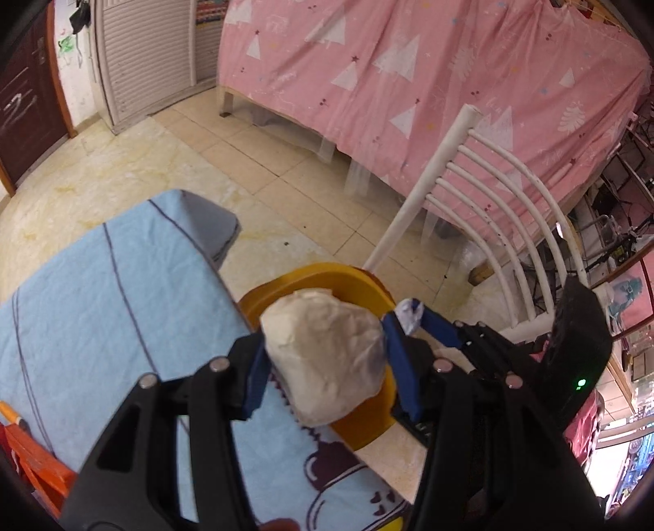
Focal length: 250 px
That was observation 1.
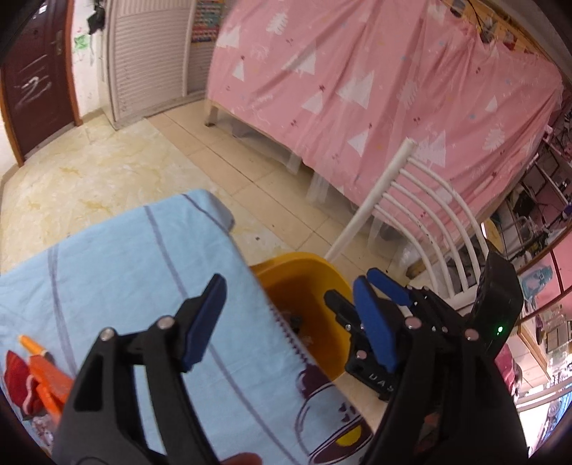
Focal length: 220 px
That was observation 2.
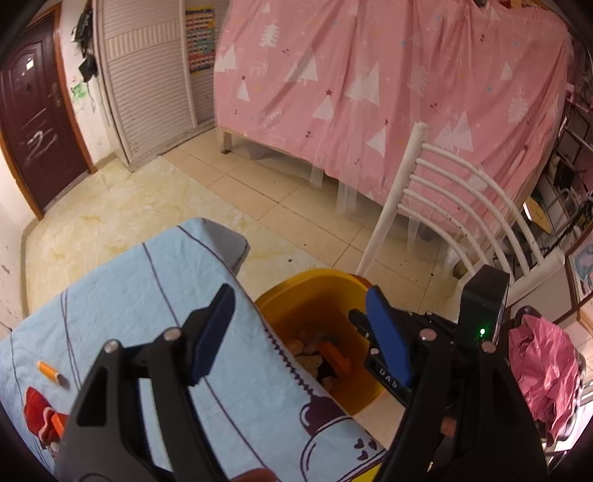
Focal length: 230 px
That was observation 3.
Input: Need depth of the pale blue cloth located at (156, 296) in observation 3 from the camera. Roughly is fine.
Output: Approx. 21cm
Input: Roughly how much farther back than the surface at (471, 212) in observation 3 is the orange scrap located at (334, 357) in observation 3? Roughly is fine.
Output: Approx. 12cm
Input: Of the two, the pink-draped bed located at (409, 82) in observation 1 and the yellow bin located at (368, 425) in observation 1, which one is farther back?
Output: The pink-draped bed
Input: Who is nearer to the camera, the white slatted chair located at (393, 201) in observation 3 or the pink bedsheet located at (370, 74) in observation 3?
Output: The white slatted chair
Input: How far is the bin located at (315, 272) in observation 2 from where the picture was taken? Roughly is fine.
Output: Approx. 43cm
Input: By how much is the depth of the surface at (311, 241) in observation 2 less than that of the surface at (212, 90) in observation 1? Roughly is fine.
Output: 40cm
